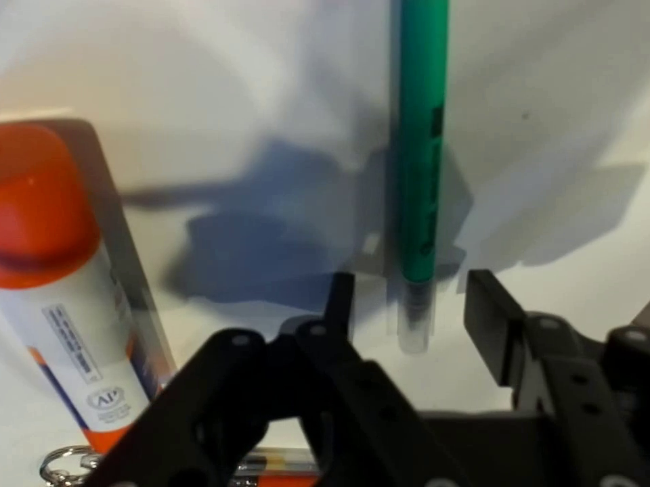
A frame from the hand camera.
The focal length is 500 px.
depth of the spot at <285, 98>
approximately 4.7 in
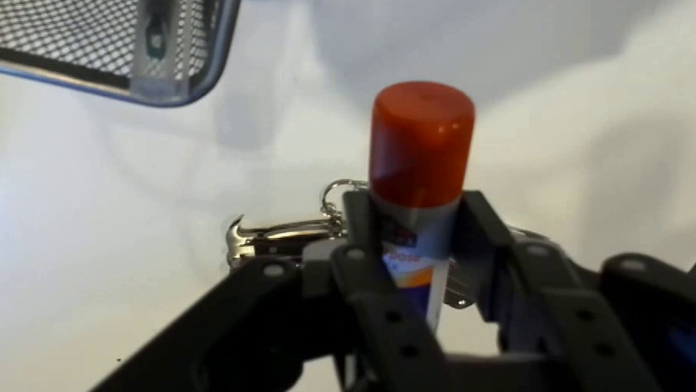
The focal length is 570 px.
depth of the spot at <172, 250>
approximately 13.5 in
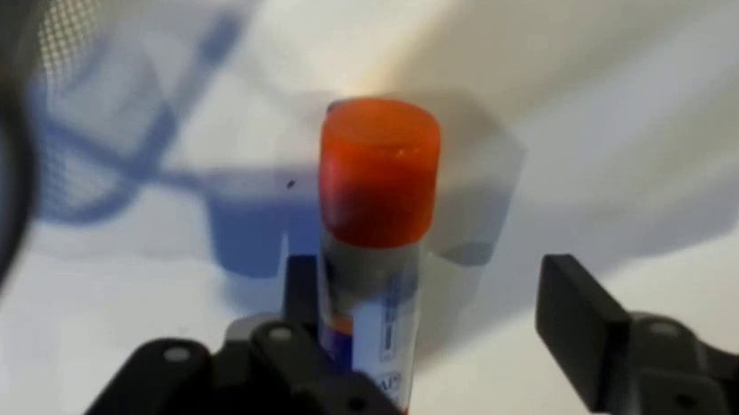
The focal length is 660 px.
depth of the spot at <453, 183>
approximately 6.9 in
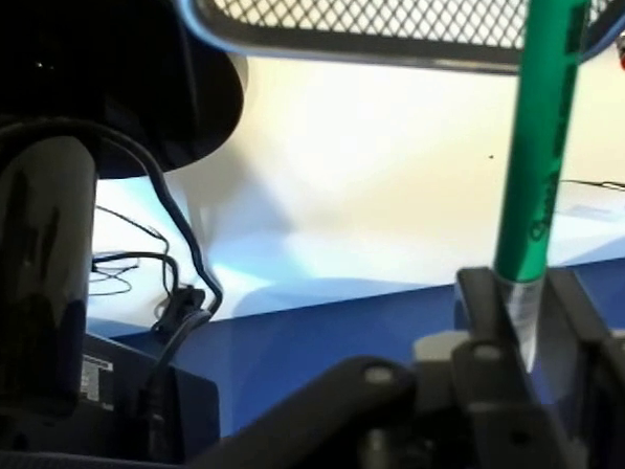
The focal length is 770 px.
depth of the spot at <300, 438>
approximately 4.1 in
